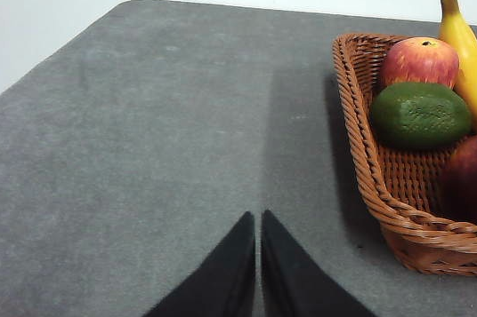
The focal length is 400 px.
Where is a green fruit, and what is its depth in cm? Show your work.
Location: (415, 114)
Edges: (420, 83), (420, 149)
Apparent size = 149 - 83 = 66 px
Actual size ≈ 5.5 cm
Distance = focal length * actual size / apparent size = 400 * 5.5 / 66 = 33.3 cm
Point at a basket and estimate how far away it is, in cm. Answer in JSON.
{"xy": [397, 179], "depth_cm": 31.5}
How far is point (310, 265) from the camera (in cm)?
8.9
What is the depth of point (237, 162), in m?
0.335
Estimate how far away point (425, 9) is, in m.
0.697
